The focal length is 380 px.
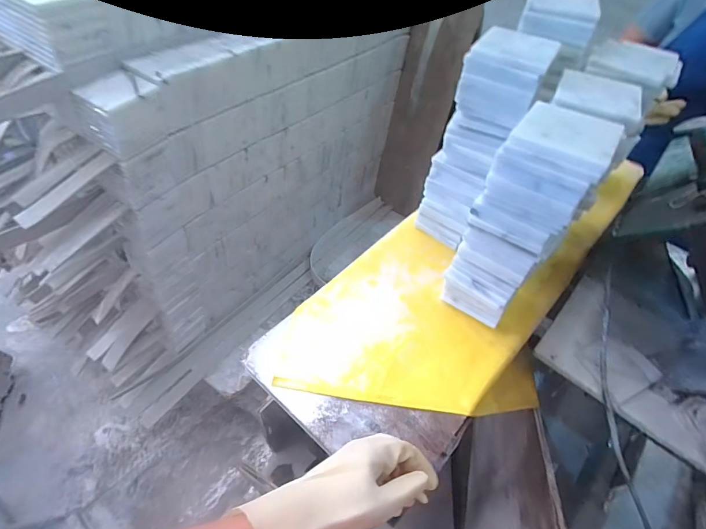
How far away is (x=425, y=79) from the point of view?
1.233 metres

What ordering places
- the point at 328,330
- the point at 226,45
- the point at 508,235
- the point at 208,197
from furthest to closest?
the point at 208,197 > the point at 226,45 > the point at 328,330 > the point at 508,235

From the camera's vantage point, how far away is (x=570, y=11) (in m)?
0.533

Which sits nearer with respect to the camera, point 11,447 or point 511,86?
point 511,86

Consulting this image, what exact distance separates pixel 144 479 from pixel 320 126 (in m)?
1.182

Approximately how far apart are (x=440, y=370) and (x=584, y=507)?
80.6 cm

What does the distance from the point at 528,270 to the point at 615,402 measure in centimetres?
32.8

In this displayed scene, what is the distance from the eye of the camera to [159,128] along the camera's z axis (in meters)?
0.746

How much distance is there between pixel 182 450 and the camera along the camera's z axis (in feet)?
3.885

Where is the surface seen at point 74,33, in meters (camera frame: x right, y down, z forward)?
(-0.456, -0.378, 0.657)

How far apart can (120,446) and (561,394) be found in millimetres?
1431

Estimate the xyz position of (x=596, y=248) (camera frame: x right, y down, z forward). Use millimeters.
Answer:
(494, -32, 744)

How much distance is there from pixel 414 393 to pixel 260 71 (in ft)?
2.480

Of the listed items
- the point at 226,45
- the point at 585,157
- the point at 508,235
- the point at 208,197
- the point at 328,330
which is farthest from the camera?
the point at 208,197

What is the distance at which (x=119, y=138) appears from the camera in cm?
68.9

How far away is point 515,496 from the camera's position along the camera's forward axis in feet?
2.335

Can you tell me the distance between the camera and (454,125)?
1.882ft

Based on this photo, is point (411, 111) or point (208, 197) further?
point (411, 111)

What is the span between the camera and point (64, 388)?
129.7 centimetres

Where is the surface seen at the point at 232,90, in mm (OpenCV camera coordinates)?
(-253, -367, 829)

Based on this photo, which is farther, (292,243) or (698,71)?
(292,243)

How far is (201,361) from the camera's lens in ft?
3.709

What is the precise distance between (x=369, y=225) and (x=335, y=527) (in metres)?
1.342
